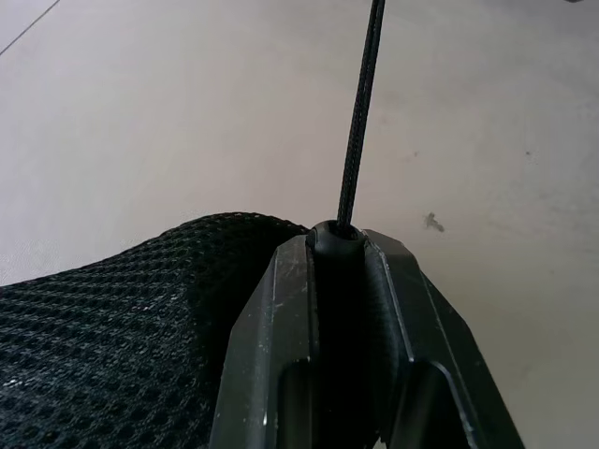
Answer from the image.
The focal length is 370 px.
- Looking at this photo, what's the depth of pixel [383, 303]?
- The camera sees pixel [383, 303] at a depth of 6.5 centimeters.
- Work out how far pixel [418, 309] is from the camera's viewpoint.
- Pixel [418, 309] appears at a camera distance of 6.3 centimeters.
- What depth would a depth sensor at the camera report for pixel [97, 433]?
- Pixel [97, 433] appears at a camera distance of 7.2 centimeters.
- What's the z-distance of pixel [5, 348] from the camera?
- Looking through the camera, pixel [5, 348] is about 8.3 centimeters away.
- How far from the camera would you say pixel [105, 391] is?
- The range from the camera to pixel [105, 391] is 7.6 centimeters.
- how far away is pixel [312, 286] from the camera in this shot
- Pixel [312, 286] is at a depth of 6.9 centimeters.
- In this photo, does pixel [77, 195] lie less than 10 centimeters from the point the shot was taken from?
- no
